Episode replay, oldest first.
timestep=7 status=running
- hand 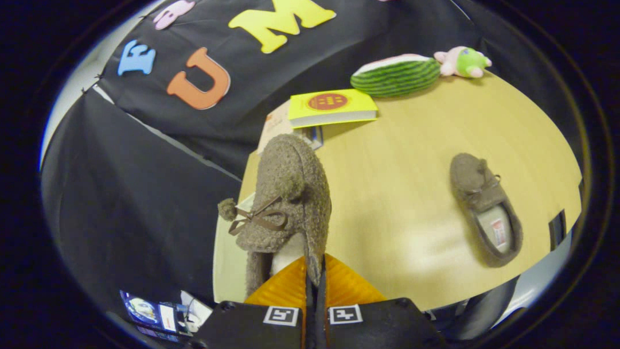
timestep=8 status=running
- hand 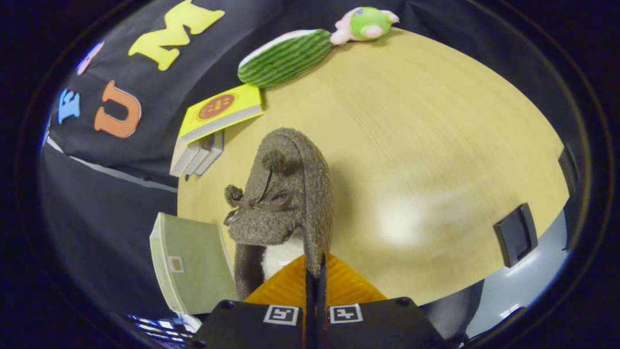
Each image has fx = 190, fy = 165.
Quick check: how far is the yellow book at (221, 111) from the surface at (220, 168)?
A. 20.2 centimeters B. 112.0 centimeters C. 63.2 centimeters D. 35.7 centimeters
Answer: A.
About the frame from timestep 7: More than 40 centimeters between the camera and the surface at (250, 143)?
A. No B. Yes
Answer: B.
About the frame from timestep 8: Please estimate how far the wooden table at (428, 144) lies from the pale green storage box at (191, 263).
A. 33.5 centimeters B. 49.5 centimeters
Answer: B.
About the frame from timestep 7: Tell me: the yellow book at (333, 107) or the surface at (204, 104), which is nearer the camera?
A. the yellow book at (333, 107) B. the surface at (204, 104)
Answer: A.
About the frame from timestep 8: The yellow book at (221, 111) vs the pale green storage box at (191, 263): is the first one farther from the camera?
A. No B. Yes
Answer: B.
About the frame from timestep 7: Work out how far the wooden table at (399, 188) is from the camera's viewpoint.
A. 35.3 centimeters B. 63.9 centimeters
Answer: A.
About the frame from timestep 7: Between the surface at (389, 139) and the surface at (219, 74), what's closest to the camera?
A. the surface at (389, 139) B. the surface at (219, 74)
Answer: A.
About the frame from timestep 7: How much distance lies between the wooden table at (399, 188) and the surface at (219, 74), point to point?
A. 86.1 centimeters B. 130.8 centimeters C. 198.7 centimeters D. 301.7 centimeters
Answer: A.
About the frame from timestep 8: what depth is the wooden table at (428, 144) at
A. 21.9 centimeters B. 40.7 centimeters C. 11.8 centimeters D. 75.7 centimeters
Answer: A.
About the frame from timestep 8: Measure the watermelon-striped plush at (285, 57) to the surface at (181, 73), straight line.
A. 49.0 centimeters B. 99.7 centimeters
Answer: A.
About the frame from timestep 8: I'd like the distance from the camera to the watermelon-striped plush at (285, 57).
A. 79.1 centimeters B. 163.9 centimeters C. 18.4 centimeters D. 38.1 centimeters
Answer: D.
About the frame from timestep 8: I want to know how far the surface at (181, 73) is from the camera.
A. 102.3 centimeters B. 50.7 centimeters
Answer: B.
